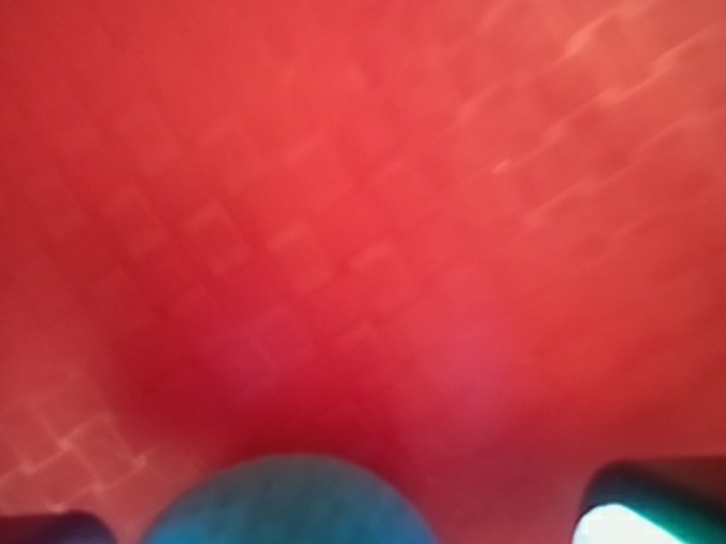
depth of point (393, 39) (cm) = 7.9
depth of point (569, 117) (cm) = 7.9
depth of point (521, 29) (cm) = 7.8
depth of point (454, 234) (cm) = 8.2
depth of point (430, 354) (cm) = 8.5
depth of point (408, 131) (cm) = 8.1
